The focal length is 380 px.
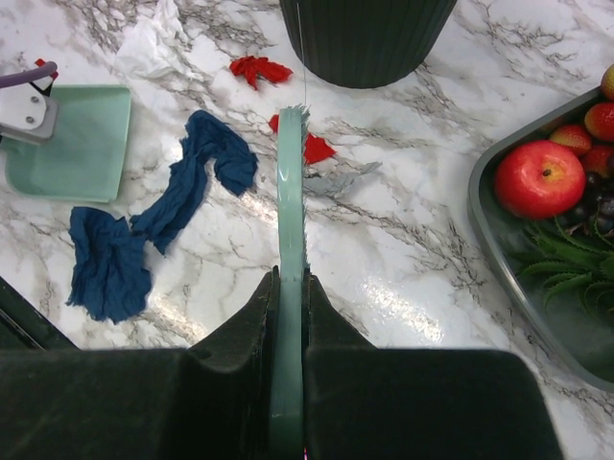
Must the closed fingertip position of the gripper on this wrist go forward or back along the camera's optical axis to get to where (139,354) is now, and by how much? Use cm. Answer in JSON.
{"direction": "back", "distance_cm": 11.6}

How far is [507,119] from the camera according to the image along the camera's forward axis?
43.3cm

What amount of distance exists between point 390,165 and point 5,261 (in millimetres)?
461

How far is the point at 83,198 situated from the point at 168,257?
0.417 ft

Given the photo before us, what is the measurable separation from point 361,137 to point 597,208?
24.6cm

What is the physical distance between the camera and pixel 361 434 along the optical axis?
1.12 inches

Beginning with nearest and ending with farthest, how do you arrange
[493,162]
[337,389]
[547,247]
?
[337,389], [547,247], [493,162]

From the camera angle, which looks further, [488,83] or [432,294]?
[488,83]

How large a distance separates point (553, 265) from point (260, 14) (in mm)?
441

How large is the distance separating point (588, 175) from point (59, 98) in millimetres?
614

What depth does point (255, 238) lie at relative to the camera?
16.65 inches

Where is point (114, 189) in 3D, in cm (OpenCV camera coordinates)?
(-23.0, -5.1, 44.3)

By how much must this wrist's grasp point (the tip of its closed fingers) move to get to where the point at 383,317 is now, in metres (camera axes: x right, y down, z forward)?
(0.084, 0.071, 0.251)

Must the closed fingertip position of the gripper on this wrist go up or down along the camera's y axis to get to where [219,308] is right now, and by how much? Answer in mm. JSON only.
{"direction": "down", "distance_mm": 63}

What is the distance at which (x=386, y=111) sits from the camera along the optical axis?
0.44 metres

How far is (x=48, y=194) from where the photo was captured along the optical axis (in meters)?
0.45

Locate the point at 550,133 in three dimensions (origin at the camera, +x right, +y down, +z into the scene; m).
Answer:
(0.255, -0.104, 0.394)

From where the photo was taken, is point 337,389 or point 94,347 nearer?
point 337,389

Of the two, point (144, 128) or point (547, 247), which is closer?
point (547, 247)

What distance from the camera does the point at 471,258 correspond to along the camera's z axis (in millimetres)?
406

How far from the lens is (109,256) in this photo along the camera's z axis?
1.359ft

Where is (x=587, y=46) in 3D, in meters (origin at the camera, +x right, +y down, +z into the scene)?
(0.332, -0.222, 0.444)

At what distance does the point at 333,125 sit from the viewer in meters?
0.44

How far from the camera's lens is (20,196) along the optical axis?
17.63 inches

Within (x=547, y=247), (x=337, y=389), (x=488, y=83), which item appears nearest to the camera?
(x=337, y=389)

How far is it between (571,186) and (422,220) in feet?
0.46

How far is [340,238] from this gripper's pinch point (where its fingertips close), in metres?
0.27
